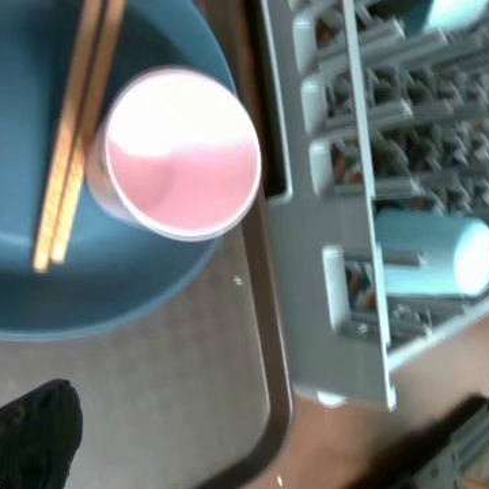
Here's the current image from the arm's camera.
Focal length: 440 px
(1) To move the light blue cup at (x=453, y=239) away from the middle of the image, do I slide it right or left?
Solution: Right.
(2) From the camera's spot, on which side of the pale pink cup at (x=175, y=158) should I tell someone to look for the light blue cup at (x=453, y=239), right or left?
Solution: Right.
